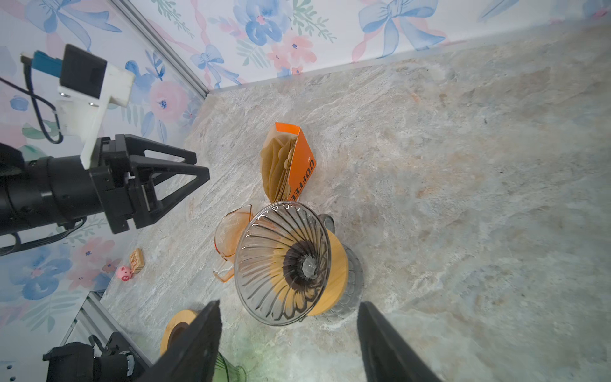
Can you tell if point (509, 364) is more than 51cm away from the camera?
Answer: no
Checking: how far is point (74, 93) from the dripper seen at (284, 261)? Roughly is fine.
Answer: approx. 26cm
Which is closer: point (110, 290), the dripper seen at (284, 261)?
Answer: the dripper seen at (284, 261)
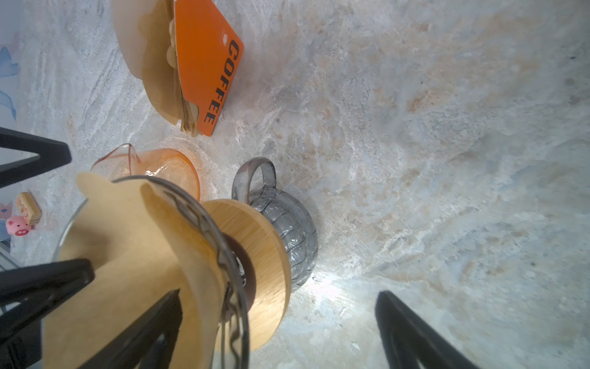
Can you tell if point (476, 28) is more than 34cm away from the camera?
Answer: no
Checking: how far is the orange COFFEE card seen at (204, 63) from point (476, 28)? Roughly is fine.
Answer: approx. 24cm
